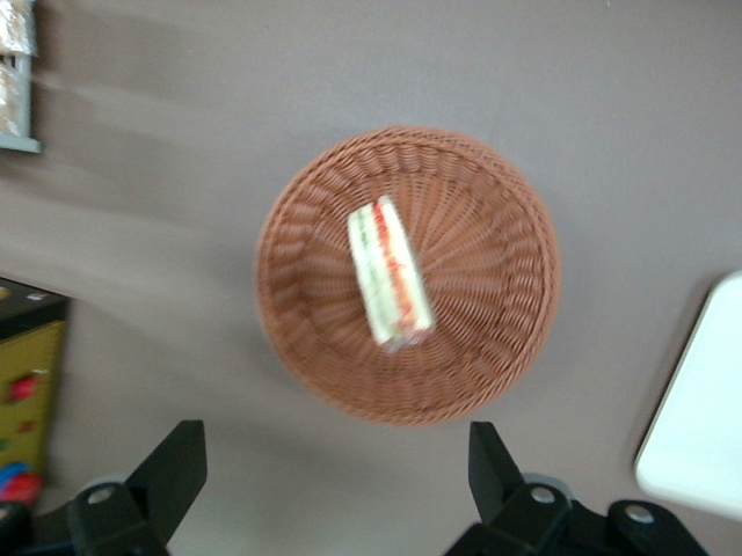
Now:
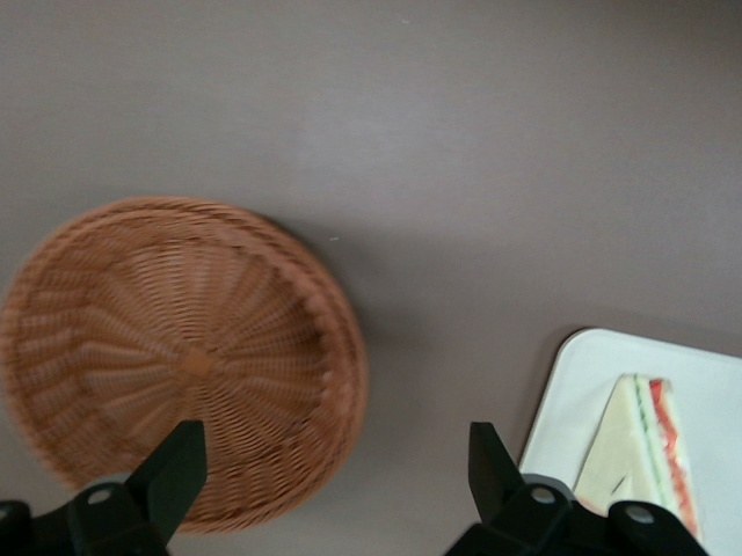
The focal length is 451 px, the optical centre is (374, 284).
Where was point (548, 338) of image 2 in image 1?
[704, 282]
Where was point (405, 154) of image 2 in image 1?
[596, 111]
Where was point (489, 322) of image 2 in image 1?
[652, 264]
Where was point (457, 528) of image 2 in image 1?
[601, 455]
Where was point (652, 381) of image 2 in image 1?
out of view
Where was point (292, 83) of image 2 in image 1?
[510, 47]
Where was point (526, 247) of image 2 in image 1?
[693, 198]
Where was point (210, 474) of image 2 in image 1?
[397, 381]
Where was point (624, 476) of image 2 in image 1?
out of view
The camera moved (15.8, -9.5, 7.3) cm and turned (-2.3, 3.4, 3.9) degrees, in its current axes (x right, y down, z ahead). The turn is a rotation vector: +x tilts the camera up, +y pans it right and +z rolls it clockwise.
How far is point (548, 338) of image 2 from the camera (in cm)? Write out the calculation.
Same point in image 1: (704, 282)
Lens distortion: small
With the camera's turn undone = (704, 282) rotated by (2.3, -3.4, -3.9) degrees = (664, 244)
Parallax in x = 664 − 548 = 116 px
Pixels from centre = 664 − 374 = 290 px
Depth = (focal length × move right − pixels from centre × move ahead) ÷ parallax = (451 × 15.8 − 290 × 7.3) ÷ 116 = (7125.8 − 2117) ÷ 116 = 5008.8 ÷ 116 = 43.2 cm
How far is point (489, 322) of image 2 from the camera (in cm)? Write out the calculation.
Same point in image 1: (652, 264)
Lens distortion: small
With the camera's turn undone = (652, 264) rotated by (2.3, -3.4, -3.9) degrees = (615, 229)
Parallax in x = 615 − 489 = 126 px
Pixels from centre = 615 − 374 = 241 px
Depth = (focal length × move right − pixels from centre × move ahead) ÷ parallax = (451 × 15.8 − 241 × 7.3) ÷ 126 = (7125.8 − 1759.3) ÷ 126 = 5366.5 ÷ 126 = 42.6 cm
